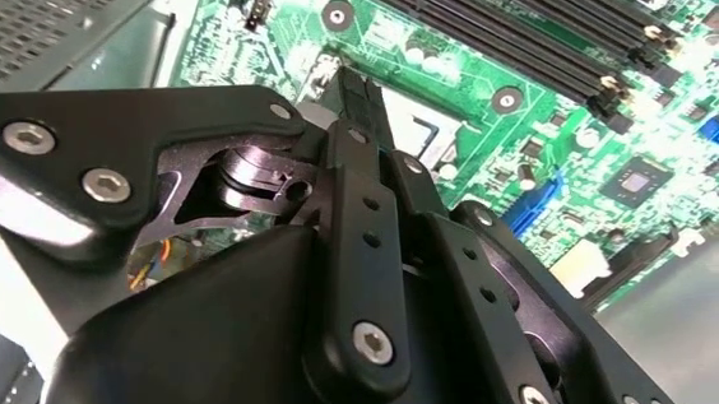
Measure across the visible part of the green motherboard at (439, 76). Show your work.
True span: about 21.1 cm
Endpoints: (188, 35), (711, 121)
Span in pixels = sqrt((711 - 188)^2 + (121 - 35)^2) = 530 px
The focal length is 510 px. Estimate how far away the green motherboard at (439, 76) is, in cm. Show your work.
Depth = focal length * true span / span in pixels = 510 * 21.1 / 530 = 20.3 cm
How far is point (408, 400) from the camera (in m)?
0.073
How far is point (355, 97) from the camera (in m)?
0.155
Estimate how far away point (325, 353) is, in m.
0.066
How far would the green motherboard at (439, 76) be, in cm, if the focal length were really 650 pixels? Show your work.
Depth = focal length * true span / span in pixels = 650 * 21.1 / 530 = 25.9 cm
